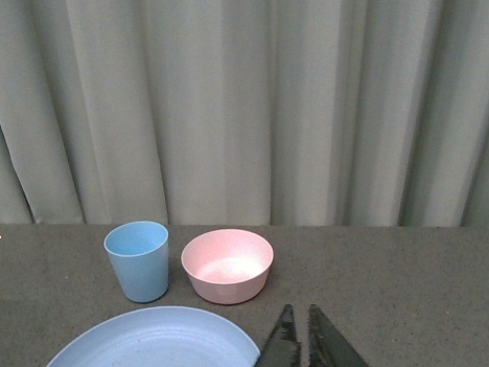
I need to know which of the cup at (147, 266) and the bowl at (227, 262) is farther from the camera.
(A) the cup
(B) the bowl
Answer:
B
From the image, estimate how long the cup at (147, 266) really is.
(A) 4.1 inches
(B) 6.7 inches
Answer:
A
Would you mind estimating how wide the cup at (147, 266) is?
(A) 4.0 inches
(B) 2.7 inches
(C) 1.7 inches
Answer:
B
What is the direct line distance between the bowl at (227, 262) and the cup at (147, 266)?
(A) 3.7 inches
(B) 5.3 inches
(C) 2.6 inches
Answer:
B
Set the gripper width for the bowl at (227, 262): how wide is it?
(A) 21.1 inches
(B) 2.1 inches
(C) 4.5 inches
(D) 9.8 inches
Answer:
C
